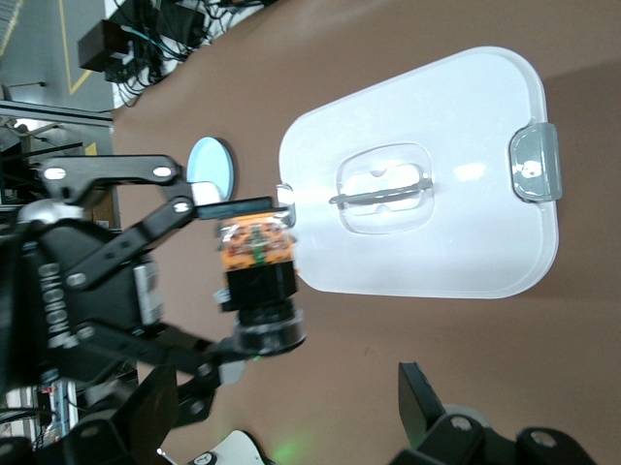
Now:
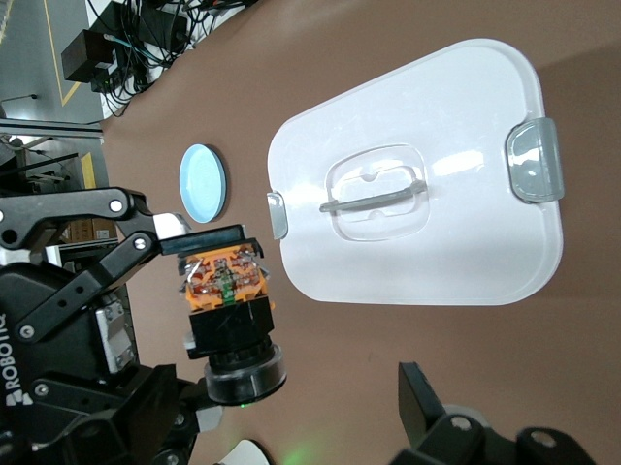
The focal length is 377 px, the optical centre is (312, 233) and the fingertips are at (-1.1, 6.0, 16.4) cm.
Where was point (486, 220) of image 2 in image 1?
[487, 217]
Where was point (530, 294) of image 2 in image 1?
[526, 288]
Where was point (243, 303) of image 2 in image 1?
[272, 264]
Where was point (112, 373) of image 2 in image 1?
[146, 324]
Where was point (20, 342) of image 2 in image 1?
[69, 289]
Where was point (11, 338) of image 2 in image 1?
[63, 284]
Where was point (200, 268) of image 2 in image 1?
[236, 230]
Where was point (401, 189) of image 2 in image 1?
[408, 185]
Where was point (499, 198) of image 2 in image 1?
[500, 196]
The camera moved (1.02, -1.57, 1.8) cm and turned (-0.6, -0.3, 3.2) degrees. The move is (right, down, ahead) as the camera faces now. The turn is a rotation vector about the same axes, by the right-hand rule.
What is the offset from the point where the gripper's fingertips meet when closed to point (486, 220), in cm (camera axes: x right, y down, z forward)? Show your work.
Same point in image 1: (487, 217)
Lens distortion: small
Without the rotation = (487, 217) rotated by (0.6, 0.3, -3.2) degrees = (488, 203)
Disparity in y = 203 - 220 = -17 px
Pixels from centre = 203 - 233 = -30 px
Depth = (focal length * move down - pixels from centre * move ahead) / disparity = (377 * (-1.57) - (-30) * 1.8) / (-17) = (-591.89 - (-54)) / (-17) = -537.89 / (-17) = 31.6 cm
Right of the camera = (x - centre x) * depth / focal length = (486 - 312) * 31.6 / 377 = 14.6 cm
Down from the camera = (y - centre y) * depth / focal length = (220 - 233) * 31.6 / 377 = -1.1 cm
From the fingertips = (right, down, depth) - fingertips = (14.6, -1.1, 31.6) - (-1.1, 6.0, 16.4) = (15.7, -7.1, 15.2) cm
If I closed now, would that point be between the fingertips? no
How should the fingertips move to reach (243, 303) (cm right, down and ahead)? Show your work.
Same point in image 1: (272, 264)
Lens distortion: small
Without the rotation = (272, 264) rotated by (0.6, 0.3, -3.2) degrees = (276, 262)
Disparity in y = 262 - 303 = -41 px
Pixels from centre = 262 - 233 = 29 px
Depth = (focal length * move down - pixels from centre * move ahead) / disparity = (377 * (-1.57) - 29 * 1.8) / (-41) = (-591.89 - 52.2) / (-41) = -644.09 / (-41) = 15.7 cm
Right of the camera = (x - centre x) * depth / focal length = (243 - 312) * 15.7 / 377 = -2.9 cm
Down from the camera = (y - centre y) * depth / focal length = (303 - 233) * 15.7 / 377 = 2.9 cm
From the fingertips = (right, down, depth) - fingertips = (-2.9, 2.9, 15.7) - (-1.1, 6.0, 16.4) = (-1.8, -3.1, -0.7) cm
If I closed now, would that point be between the fingertips? no
